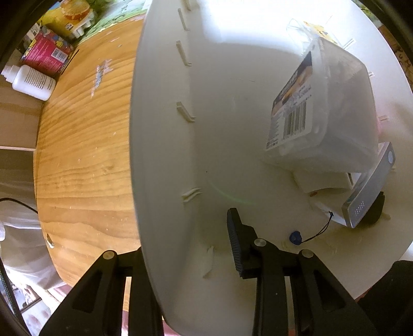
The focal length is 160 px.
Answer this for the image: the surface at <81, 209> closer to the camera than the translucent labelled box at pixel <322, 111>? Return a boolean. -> false
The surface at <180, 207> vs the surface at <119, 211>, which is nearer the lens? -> surface at <180, 207>
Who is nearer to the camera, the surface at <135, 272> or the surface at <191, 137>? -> surface at <135, 272>
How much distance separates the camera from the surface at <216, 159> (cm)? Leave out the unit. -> 12.9
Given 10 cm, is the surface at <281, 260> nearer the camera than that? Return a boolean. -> true
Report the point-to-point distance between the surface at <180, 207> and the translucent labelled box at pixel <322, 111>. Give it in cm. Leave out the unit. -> 8.3
